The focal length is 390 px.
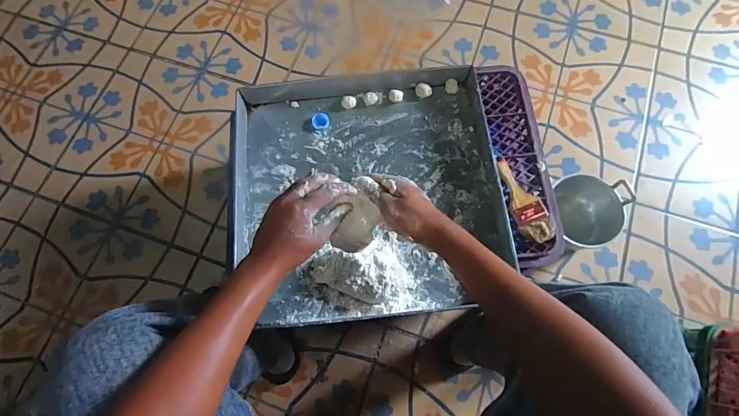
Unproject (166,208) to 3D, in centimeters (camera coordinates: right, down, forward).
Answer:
(-51.9, 0.2, 99.4)

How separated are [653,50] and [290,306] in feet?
4.157

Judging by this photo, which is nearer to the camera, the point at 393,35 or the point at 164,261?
the point at 164,261

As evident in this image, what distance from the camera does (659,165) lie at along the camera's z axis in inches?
40.87

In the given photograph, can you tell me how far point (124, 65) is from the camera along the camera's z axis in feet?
3.744

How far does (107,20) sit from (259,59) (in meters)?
0.505

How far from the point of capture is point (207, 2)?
1206mm

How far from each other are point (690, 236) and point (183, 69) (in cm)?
143.5

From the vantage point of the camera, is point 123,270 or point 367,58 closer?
point 123,270

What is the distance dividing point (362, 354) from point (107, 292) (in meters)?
0.633

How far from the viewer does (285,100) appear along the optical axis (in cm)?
78.3

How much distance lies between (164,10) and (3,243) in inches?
30.91

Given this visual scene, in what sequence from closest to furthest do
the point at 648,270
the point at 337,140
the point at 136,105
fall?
the point at 337,140
the point at 648,270
the point at 136,105

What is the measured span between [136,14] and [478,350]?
4.448 feet

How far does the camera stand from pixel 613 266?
0.952 m

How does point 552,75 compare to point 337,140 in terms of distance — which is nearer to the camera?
point 337,140

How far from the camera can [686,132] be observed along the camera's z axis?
3.500 ft

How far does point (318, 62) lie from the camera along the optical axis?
1162mm

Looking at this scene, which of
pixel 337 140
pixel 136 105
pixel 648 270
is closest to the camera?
pixel 337 140

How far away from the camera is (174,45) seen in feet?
3.783

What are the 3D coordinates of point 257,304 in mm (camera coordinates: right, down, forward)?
(-126, 108, 435)

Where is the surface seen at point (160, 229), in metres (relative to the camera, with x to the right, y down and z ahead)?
(-0.527, 0.054, 0.978)

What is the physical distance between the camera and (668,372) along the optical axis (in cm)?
36.2
